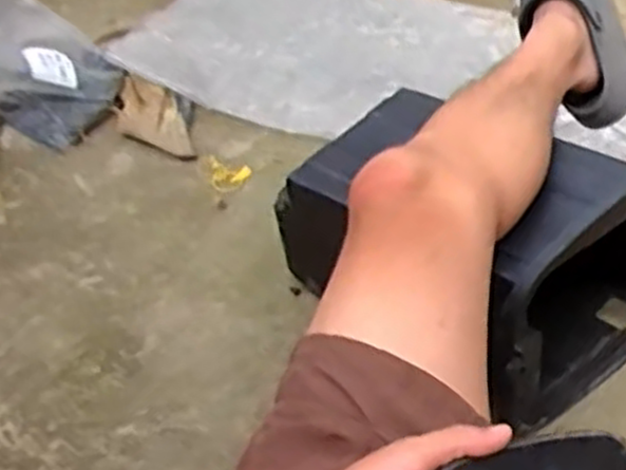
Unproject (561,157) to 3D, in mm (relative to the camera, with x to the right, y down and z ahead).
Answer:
(228, -72, 732)

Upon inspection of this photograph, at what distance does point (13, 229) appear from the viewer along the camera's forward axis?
977mm

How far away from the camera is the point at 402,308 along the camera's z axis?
542 mm

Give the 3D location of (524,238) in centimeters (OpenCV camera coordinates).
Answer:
(17.5, 0.2, 66.4)

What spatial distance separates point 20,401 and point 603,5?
2.305 ft

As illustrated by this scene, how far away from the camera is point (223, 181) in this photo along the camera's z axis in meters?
0.99

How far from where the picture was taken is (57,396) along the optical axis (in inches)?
32.40

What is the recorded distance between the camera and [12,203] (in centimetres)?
99.1

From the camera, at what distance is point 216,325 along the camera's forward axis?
2.810ft

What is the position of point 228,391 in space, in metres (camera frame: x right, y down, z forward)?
(-0.077, 0.150, 0.815)

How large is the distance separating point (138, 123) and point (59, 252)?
0.586 feet

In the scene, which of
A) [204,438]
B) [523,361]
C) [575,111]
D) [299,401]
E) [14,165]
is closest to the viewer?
[299,401]

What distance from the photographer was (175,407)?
80.7cm

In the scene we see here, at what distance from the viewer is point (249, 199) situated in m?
0.98

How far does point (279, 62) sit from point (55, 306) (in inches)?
17.36

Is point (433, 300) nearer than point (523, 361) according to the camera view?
Yes

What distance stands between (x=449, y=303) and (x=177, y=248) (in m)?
0.44

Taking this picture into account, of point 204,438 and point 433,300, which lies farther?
point 204,438

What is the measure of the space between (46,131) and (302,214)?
374mm

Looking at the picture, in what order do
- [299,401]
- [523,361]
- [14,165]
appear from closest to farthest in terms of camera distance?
[299,401]
[523,361]
[14,165]

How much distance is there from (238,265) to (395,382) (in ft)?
1.43

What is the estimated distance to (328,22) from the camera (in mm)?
1170

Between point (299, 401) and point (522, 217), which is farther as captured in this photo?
point (522, 217)
